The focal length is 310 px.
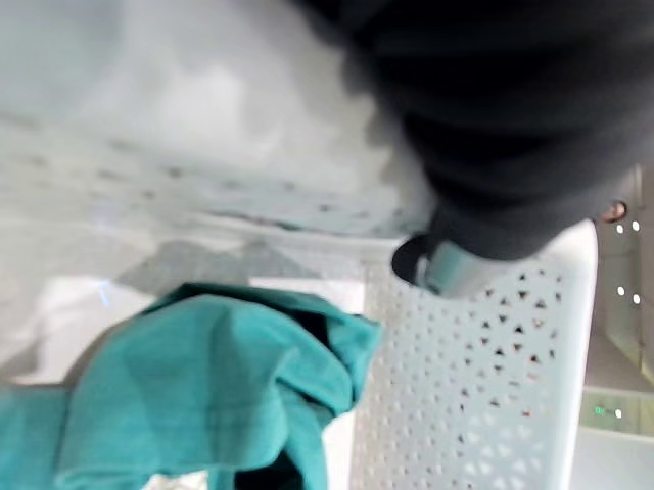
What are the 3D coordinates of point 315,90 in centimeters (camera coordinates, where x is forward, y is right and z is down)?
(5.4, -0.3, -2.9)

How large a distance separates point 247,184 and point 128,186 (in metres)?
0.03

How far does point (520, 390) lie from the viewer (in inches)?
6.34

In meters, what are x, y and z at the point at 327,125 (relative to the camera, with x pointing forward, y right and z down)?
(0.057, -0.001, -0.024)

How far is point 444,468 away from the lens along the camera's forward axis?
0.610 feet

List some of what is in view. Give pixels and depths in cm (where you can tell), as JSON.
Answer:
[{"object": "basket wall", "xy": [470, 388], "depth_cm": 17.7}, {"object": "teal cloth", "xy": [205, 388]}]

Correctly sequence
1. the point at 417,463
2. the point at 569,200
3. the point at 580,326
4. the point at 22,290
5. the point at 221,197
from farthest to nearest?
the point at 417,463, the point at 580,326, the point at 22,290, the point at 221,197, the point at 569,200

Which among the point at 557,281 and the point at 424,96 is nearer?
the point at 424,96

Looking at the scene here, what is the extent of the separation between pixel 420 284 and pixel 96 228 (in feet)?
0.40

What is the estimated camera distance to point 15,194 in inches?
2.99

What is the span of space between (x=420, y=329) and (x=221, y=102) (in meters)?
0.18

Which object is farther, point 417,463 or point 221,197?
point 417,463

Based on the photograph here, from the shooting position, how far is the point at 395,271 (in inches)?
3.71

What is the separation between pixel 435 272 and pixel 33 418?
0.386 ft

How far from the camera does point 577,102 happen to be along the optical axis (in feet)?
0.13

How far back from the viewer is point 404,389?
0.21 metres

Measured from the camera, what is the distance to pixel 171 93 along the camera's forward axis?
45 millimetres

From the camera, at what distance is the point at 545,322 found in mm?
152
